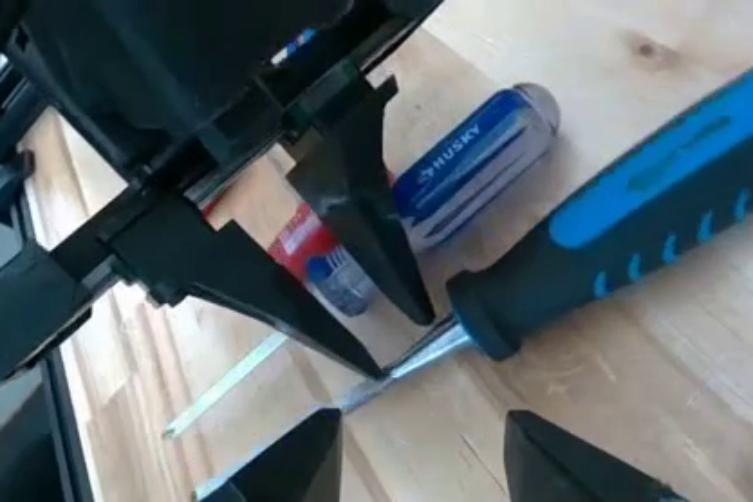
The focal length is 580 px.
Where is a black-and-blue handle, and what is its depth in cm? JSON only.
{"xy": [719, 163], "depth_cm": 14.9}
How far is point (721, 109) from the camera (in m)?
0.15
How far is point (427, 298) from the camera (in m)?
0.21
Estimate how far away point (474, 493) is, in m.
0.19
